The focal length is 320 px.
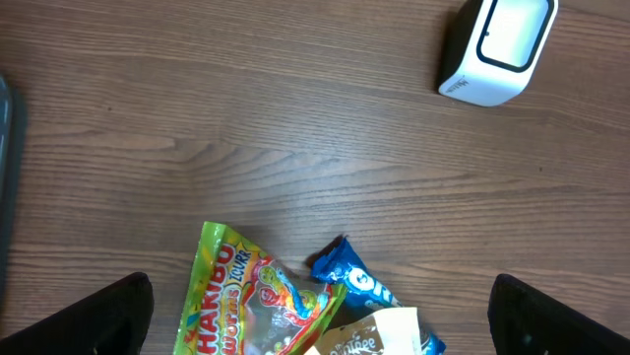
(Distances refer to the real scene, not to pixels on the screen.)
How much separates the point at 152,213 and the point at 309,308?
196mm

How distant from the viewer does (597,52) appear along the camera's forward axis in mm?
466

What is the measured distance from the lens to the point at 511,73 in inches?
14.24

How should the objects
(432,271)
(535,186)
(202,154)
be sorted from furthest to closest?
(535,186) → (432,271) → (202,154)

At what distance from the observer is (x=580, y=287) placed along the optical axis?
444 millimetres

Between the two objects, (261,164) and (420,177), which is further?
(420,177)

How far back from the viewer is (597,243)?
1.485ft

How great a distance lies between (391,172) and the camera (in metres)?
0.399

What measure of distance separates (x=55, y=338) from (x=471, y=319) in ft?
1.497

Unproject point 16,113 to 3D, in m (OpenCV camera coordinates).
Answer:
(-0.309, -0.067, 0.325)

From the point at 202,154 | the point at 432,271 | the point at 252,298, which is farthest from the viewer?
the point at 432,271

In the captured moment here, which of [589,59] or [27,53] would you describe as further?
[589,59]

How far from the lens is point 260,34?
1.233 feet

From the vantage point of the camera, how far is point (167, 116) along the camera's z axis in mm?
353

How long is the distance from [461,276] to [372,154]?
0.644 feet

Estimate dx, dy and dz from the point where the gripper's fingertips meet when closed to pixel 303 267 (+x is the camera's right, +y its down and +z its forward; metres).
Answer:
(-0.014, 0.070, 0.279)

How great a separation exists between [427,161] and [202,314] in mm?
314

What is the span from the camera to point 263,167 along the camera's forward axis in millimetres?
370

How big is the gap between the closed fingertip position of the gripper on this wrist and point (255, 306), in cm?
24.4

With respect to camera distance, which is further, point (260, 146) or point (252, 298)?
point (260, 146)

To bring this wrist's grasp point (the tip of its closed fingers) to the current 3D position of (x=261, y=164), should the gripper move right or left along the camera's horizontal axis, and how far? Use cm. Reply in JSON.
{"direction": "left", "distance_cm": 6.3}

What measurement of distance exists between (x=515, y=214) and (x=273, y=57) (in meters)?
0.377

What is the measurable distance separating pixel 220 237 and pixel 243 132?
12.1 cm

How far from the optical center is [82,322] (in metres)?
0.068

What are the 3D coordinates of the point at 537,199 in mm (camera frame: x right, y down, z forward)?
(305, 29, 437)

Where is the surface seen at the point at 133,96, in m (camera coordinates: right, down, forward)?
(-0.201, -0.090, 0.347)

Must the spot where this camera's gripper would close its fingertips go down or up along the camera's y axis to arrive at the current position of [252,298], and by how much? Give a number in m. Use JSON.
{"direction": "down", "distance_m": 0.085}
